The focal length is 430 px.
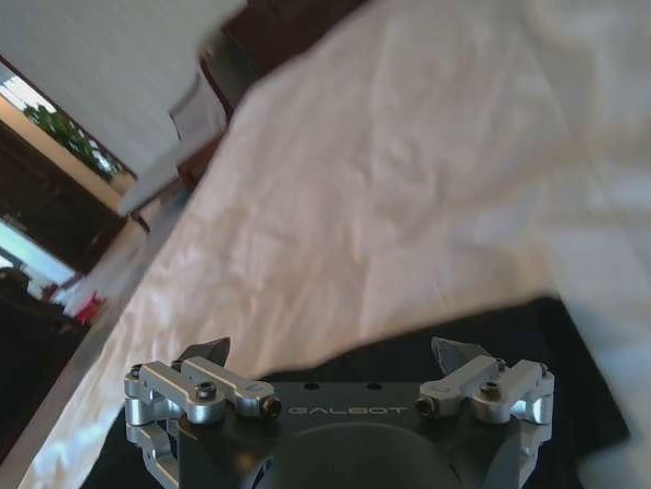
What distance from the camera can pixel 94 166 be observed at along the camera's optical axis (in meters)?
5.12

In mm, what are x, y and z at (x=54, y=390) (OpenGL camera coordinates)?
(-1874, -1013, -2857)

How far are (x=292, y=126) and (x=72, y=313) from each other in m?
3.46

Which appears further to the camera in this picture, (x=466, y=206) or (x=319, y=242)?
(x=319, y=242)

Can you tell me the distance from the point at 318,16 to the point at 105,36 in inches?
79.23

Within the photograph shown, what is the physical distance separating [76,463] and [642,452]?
69.6 centimetres

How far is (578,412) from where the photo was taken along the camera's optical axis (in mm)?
260

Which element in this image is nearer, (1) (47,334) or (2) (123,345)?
(2) (123,345)

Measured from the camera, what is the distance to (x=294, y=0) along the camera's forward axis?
2.79 m

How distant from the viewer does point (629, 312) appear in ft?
0.92

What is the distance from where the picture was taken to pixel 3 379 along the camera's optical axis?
2.82 m

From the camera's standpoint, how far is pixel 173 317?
0.70 metres

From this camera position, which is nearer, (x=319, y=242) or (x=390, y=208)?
(x=390, y=208)

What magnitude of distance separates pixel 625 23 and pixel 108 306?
362.3cm

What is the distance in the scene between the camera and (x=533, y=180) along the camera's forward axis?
40.9 cm

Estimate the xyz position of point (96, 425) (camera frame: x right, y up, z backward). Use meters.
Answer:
(-0.355, -0.281, -0.641)

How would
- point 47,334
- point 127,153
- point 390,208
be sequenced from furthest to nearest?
point 127,153
point 47,334
point 390,208

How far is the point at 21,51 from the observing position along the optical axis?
149.44 inches

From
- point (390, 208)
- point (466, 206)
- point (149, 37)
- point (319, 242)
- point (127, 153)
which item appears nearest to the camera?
point (466, 206)

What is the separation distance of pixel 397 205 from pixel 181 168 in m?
1.68

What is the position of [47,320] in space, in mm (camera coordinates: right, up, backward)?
(-2163, -594, -3212)

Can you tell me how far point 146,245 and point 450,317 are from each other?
3.90m

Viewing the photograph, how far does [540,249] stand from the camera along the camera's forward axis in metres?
0.35
